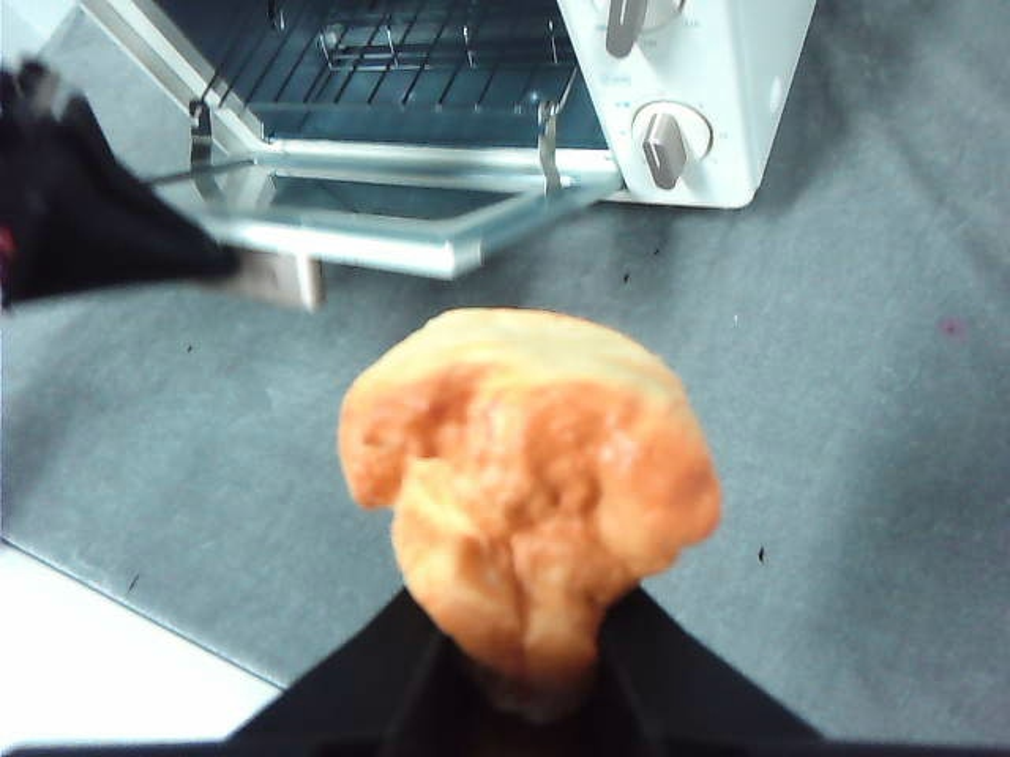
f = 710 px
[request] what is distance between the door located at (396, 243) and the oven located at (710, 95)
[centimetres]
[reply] about 14.4 cm
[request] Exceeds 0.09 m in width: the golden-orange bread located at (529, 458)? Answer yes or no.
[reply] no
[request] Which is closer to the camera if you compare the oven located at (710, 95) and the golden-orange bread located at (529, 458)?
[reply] the golden-orange bread
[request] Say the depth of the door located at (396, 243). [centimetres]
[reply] about 27.9 cm
